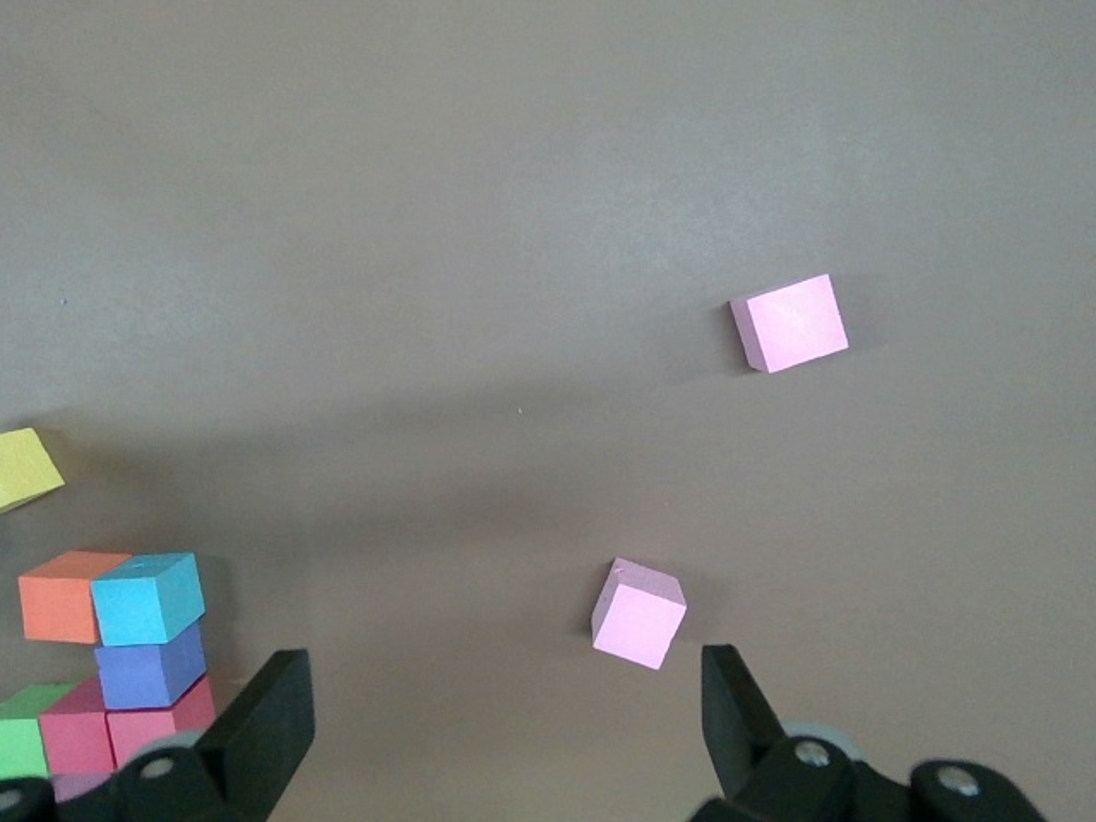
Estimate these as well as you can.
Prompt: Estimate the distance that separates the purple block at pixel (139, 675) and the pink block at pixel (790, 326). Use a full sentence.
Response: The actual distance between the purple block at pixel (139, 675) and the pink block at pixel (790, 326) is close to 61.8 centimetres.

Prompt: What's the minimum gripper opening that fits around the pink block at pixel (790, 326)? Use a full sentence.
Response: The breadth of the pink block at pixel (790, 326) is about 7.2 centimetres.

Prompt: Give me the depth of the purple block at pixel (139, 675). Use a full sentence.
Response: The image puts the purple block at pixel (139, 675) at a depth of 57.2 centimetres.

